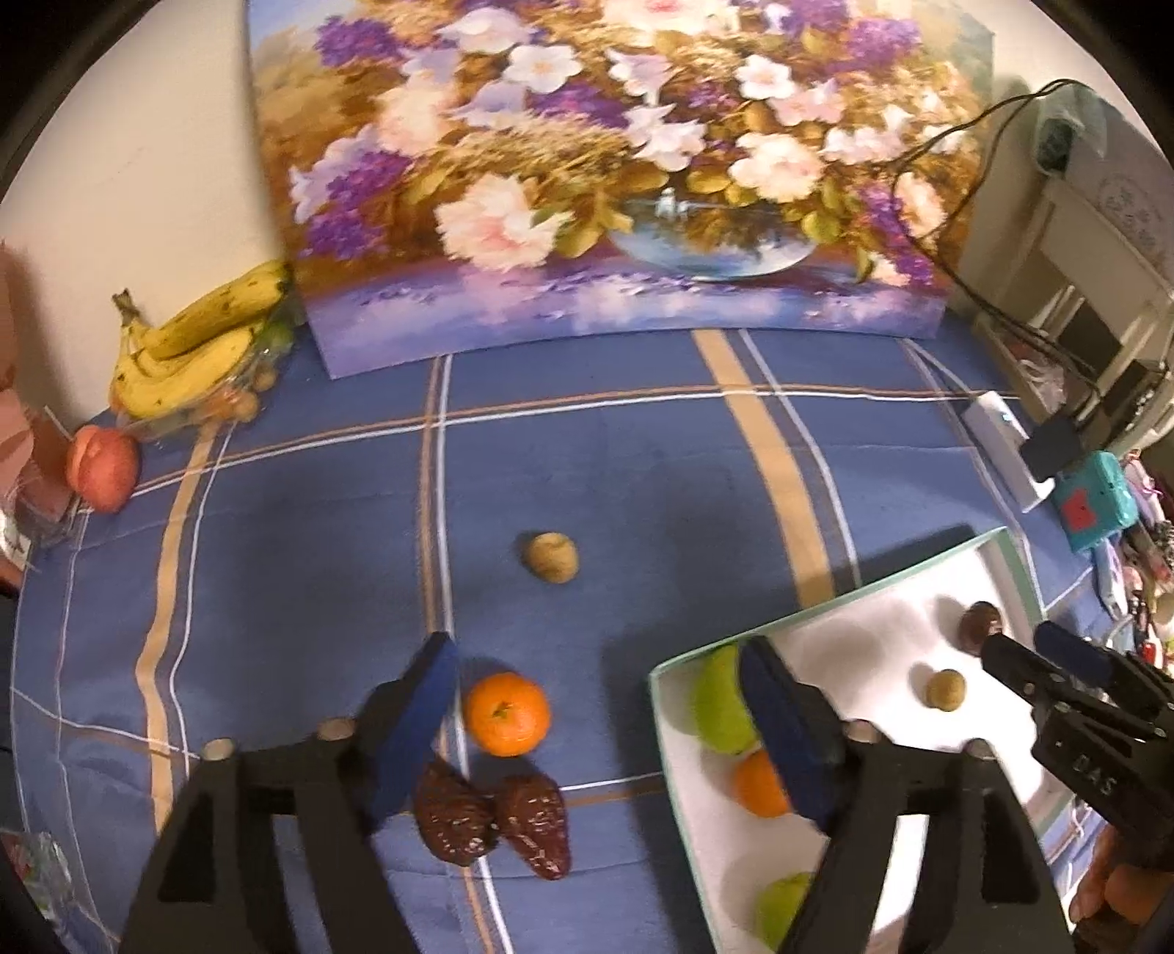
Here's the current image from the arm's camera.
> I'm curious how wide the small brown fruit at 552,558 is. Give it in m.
0.026 m
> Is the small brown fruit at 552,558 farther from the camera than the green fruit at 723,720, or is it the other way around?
the small brown fruit
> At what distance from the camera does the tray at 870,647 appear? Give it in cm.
21.7 cm
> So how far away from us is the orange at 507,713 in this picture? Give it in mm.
176 mm
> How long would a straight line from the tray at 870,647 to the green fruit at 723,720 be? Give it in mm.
115 mm
